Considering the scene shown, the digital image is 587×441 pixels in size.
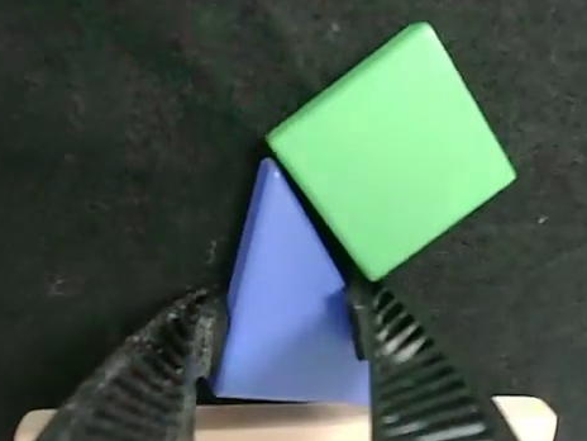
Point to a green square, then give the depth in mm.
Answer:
(390, 167), 111 mm

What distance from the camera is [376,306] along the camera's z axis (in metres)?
0.117

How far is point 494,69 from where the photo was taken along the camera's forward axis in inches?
4.69

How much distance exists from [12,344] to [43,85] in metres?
0.054

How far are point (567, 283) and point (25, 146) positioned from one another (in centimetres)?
12.4

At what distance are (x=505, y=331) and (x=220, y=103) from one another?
0.288ft

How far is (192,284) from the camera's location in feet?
0.407

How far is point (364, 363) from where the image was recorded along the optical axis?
0.433 ft

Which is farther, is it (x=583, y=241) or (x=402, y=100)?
(x=583, y=241)

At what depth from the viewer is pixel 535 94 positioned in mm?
122

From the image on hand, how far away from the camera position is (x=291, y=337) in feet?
0.409

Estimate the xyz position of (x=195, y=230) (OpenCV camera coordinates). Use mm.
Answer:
(-20, 2, 120)

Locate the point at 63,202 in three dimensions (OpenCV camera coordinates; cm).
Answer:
(-4.5, -0.4, 11.4)

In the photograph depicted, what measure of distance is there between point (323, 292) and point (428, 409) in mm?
39

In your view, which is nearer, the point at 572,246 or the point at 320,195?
the point at 320,195

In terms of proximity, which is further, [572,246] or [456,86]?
[572,246]

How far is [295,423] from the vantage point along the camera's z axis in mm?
136

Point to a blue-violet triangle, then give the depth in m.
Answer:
(281, 270), 0.119 m

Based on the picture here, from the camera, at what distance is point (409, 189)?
11.4 centimetres
